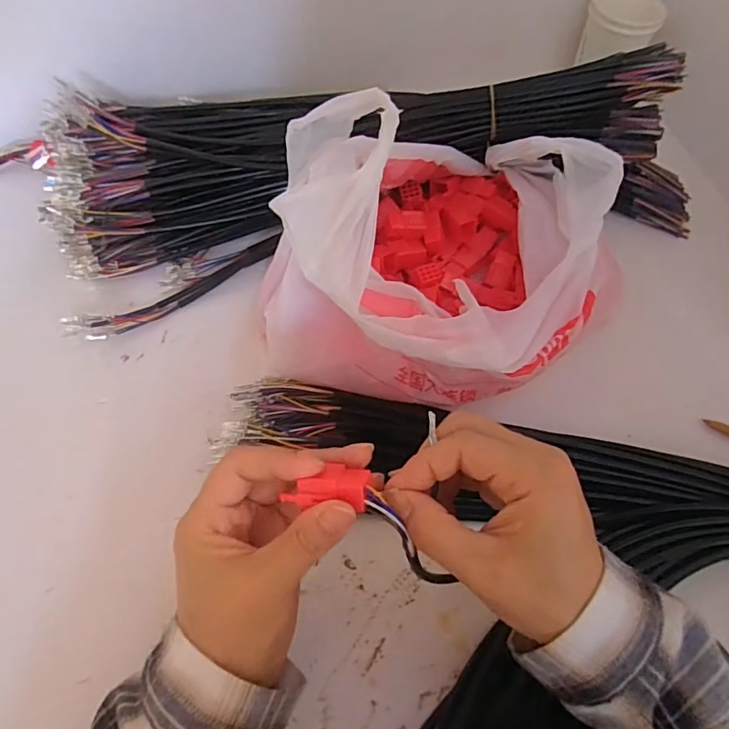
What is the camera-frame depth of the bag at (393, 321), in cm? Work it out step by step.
Opposite edges: (263, 278), (619, 278)
Physical span across the line of sight ≈ 25.2 cm
Apparent span = 619 - 263 = 356 px
Focal length ≈ 500 px
Depth = focal length × physical span / apparent span = 500 × 25.2 / 356 = 35.4 cm
